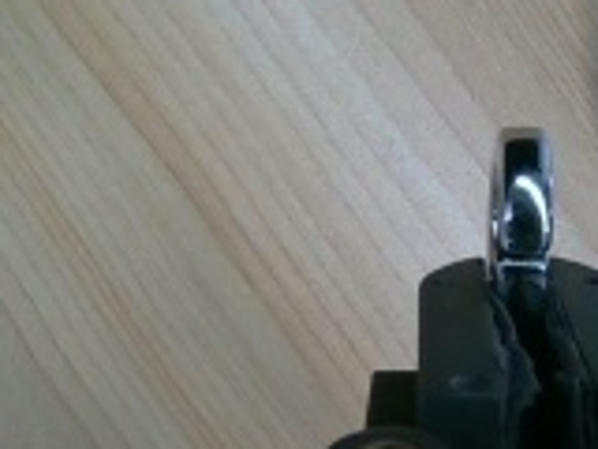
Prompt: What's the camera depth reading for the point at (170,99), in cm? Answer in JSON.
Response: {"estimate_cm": 20.9}

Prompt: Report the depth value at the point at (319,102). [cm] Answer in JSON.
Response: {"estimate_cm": 20.8}

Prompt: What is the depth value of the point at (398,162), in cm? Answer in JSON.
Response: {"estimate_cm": 20.4}

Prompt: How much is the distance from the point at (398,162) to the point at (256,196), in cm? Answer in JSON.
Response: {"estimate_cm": 3.6}

